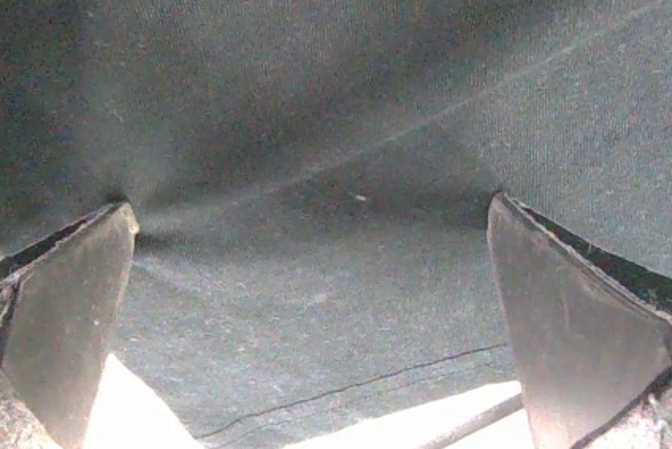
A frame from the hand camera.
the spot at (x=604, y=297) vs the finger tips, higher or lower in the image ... lower
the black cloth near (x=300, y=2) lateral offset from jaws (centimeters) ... left: 0.1
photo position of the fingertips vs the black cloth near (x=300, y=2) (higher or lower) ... lower
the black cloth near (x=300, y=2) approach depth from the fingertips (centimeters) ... 1.7
